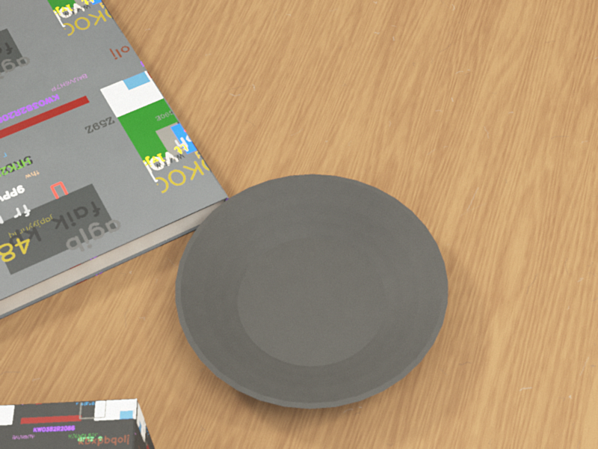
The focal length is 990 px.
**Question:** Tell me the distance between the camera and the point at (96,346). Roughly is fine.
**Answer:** Approximately 21 inches.

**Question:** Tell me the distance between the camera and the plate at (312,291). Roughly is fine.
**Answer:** Approximately 22 inches.

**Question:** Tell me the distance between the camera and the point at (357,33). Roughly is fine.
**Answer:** Approximately 27 inches.

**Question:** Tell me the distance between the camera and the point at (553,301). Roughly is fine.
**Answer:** Approximately 22 inches.

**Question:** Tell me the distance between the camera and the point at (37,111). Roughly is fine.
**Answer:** Approximately 24 inches.

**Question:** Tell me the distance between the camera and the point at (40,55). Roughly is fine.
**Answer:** Approximately 25 inches.

